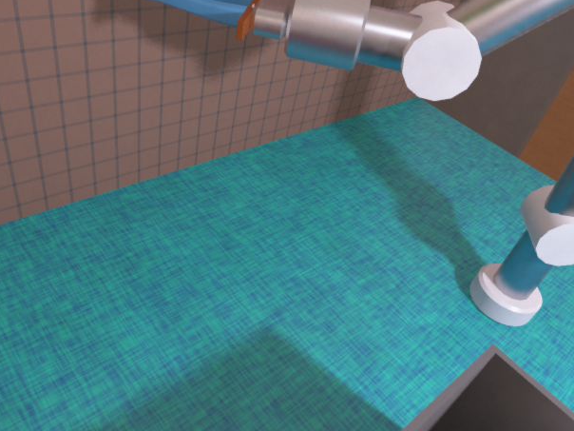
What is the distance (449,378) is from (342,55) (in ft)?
1.252

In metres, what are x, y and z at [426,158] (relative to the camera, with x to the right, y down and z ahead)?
(0.264, -0.108, 0.934)

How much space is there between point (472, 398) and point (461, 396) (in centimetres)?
1.1

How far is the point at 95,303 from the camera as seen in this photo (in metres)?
0.548

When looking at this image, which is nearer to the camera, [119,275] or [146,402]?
[146,402]

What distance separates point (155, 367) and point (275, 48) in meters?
0.482

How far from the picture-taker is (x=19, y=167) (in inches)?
22.69

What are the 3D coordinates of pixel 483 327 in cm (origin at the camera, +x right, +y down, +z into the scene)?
(25.5, 14.6, 63.8)

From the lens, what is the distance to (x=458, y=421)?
443 mm

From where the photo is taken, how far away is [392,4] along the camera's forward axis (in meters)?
0.863

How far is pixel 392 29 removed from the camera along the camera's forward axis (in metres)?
0.431

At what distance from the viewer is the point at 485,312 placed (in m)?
0.651

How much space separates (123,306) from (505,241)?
587 mm

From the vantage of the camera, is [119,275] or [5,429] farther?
[119,275]

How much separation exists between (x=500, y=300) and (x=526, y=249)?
76 millimetres

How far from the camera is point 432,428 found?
1.545ft

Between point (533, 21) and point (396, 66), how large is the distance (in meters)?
0.116

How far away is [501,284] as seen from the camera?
0.641 meters

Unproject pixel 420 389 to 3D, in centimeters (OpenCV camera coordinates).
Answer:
(14.9, 19.5, 54.9)

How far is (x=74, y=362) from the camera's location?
0.492 m
